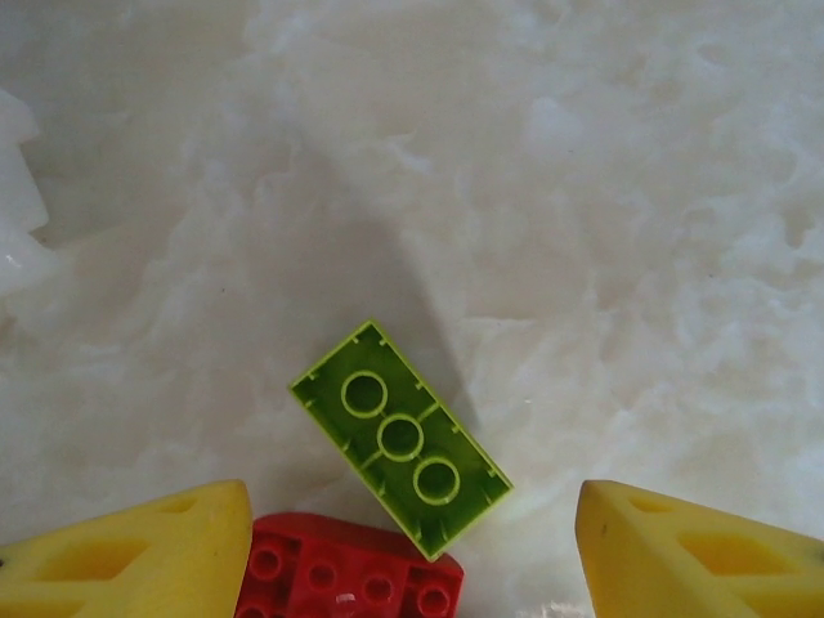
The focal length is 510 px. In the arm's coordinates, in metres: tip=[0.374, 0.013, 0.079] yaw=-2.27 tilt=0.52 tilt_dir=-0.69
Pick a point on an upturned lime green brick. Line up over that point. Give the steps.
Upturned lime green brick: pixel (401, 439)
Where the gripper would land: (415, 451)
Error right in the picture ≈ -0.004 m
Error up in the picture ≈ 0.003 m
Picture right, in the arm's axes = (cos(yaw), sin(yaw)) = (cos(-2.27), sin(-2.27)) = (-0.644, -0.765)
Picture up, in the arm's axes = (-sin(yaw), cos(yaw)) = (0.765, -0.644)
Move = error right · picture right + error up · picture up = -0.004 · (-0.644, -0.765) + 0.003 · (0.765, -0.644) = (0.005, 0.001) m
Goal = tip + move = (0.374, 0.013) + (0.005, 0.001) = (0.379, 0.014) m
Distance to move = √(0.005² + 0.001²) = 0.005 m
Lined up to begin with (within 0.02 m)? 0.005 < 0.02, so yes
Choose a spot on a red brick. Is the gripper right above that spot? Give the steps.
Red brick: pixel (341, 572)
Where the gripper would land: (415, 451)
Error right in the picture ≈ -0.021 m
Error up in the picture ≈ -0.033 m
Picture right, in the arm's axes = (cos(yaw), sin(yaw)) = (cos(-2.27), sin(-2.27)) = (-0.644, -0.765)
Picture up, in the arm's axes = (-sin(yaw), cos(yaw)) = (0.765, -0.644)
Move = error right · picture right + error up · picture up = -0.021 · (-0.644, -0.765) + (-0.033) · (0.765, -0.644) = (-0.012, 0.037) m
Goal = tip + move = (0.374, 0.013) + (-0.012, 0.037) = (0.362, 0.050) m
Distance to move = √((-0.012)² + 0.037²) = 0.039 m
Lined up (within 0.02 m)? 0.039 ≥ 0.02, so no
